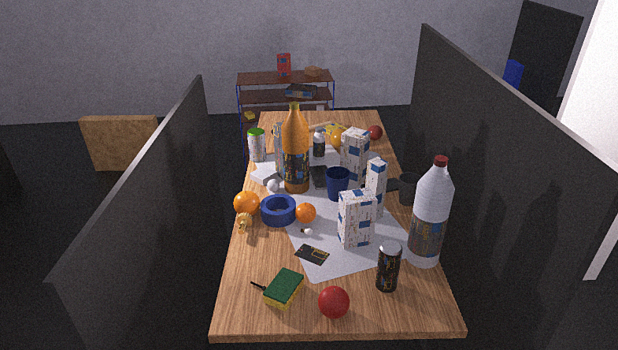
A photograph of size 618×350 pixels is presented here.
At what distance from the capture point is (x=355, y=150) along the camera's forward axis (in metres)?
1.278

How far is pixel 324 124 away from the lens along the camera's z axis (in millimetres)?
1740

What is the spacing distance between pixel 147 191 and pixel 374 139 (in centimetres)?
90.8

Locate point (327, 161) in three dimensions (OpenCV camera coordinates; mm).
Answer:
(71, -51, 1496)

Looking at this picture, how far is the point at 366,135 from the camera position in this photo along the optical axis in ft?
4.175

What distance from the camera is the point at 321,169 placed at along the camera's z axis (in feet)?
4.710

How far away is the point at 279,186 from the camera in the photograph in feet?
4.317

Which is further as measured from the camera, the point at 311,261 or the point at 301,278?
the point at 311,261

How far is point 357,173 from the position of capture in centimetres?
131.5

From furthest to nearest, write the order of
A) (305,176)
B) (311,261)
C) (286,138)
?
1. (305,176)
2. (286,138)
3. (311,261)

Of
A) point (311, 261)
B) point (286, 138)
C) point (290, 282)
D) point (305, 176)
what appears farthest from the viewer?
point (305, 176)

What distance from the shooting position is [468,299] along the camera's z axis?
4.140ft

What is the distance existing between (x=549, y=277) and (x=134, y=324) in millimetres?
1068

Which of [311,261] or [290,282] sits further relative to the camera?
[311,261]

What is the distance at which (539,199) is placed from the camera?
86.5 centimetres

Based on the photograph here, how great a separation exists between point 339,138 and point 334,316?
836 mm

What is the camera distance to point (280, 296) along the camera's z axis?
90.1 centimetres

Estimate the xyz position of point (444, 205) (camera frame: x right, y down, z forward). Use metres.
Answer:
(0.321, 0.072, 0.907)

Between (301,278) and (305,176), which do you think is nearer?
(301,278)

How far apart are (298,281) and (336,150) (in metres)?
0.738

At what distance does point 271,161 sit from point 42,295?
1586 millimetres

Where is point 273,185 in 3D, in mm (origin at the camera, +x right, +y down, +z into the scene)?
(-119, 36, 1301)

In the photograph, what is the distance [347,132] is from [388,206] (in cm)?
27.7
